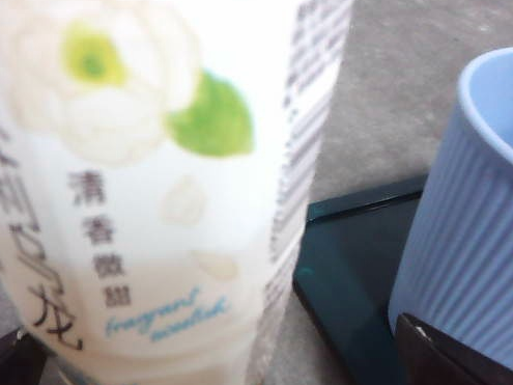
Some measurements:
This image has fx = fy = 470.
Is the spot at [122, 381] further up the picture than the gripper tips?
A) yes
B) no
B

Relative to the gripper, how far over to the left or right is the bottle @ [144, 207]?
left by 1.1 centimeters

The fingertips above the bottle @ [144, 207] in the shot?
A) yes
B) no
B

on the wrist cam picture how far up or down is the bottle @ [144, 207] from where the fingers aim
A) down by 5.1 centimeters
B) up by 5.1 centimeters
B

